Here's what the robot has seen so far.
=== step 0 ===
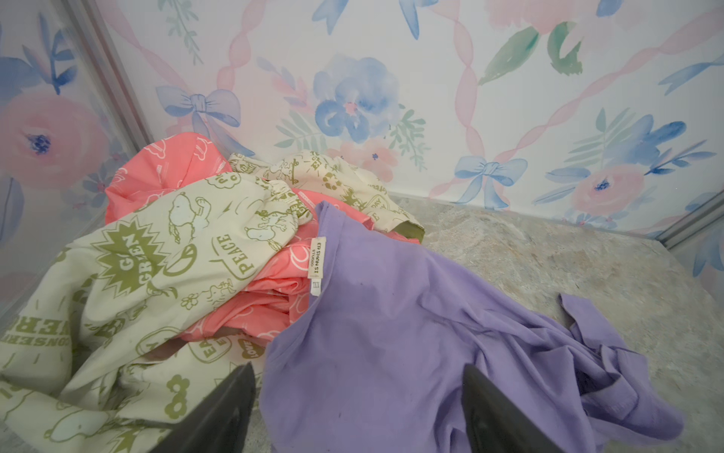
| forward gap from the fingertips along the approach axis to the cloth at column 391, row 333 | 12.1 centimeters |
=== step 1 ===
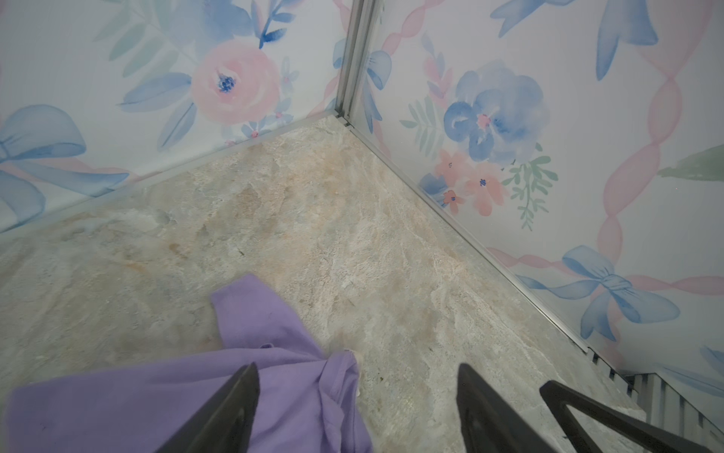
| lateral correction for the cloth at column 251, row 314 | left |
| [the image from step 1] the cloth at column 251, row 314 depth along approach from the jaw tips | 16.0 centimeters |
